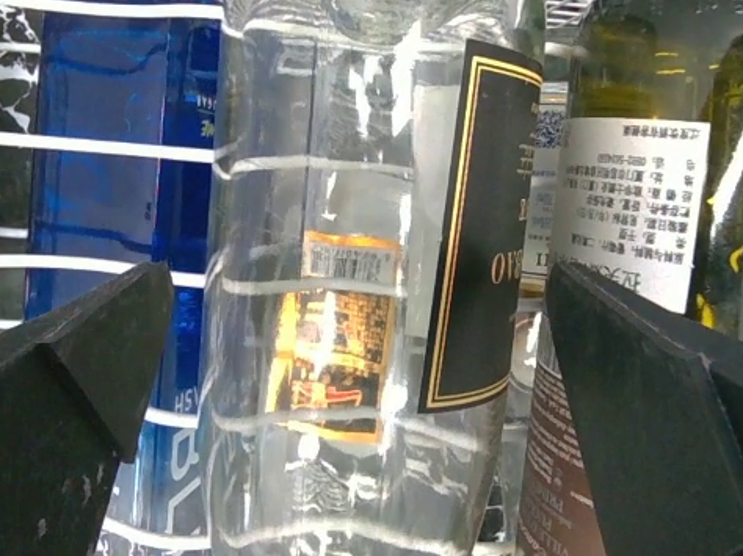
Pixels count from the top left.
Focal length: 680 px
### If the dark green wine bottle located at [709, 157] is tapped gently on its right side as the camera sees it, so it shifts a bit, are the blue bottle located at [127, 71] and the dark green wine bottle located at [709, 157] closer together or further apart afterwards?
closer together

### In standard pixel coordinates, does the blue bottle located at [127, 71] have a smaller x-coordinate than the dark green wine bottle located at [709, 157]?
yes

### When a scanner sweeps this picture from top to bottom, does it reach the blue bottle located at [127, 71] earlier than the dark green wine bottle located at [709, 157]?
yes

